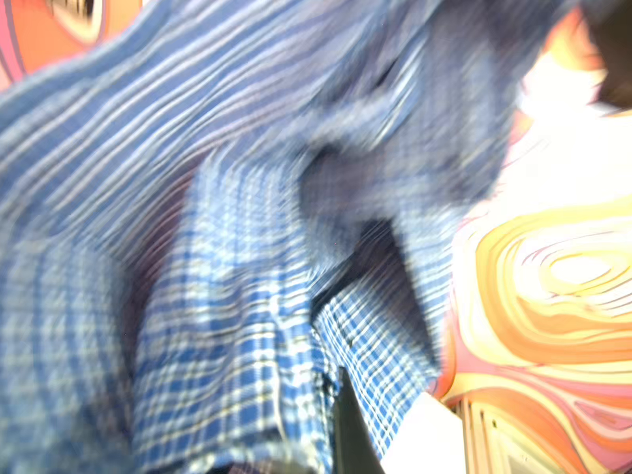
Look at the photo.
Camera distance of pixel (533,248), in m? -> Depth: 0.451 m.
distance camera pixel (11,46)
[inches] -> 11.5 in from the camera.
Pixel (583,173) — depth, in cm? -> Somewhere near 39.7 cm.
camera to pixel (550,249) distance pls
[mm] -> Roughly 441 mm from the viewpoint.
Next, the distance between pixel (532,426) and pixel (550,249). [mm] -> It's about 369 mm.
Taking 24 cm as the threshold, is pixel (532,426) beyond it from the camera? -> Yes.
